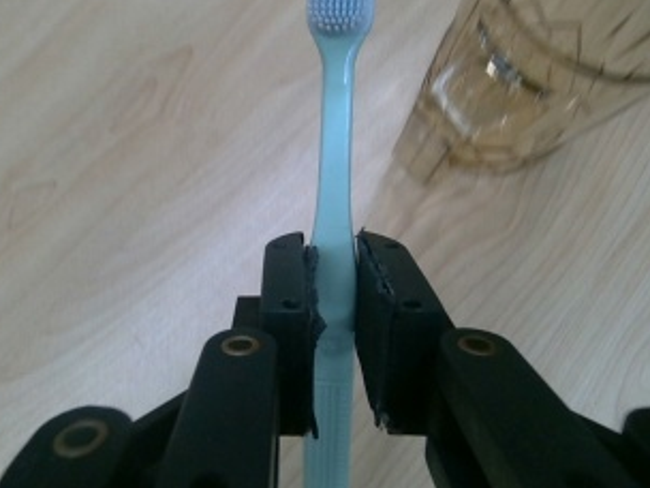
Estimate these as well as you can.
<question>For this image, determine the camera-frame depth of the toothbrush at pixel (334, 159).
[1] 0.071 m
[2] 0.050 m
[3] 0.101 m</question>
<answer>3</answer>
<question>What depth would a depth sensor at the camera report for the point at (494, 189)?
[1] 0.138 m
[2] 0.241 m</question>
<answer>2</answer>
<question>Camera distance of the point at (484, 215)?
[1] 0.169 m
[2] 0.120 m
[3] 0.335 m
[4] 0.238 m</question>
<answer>4</answer>
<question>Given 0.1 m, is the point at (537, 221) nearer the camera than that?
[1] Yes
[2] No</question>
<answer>2</answer>
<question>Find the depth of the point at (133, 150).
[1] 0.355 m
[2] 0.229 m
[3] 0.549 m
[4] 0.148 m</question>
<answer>2</answer>
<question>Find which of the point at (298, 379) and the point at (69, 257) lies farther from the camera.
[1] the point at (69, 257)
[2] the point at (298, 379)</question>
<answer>1</answer>
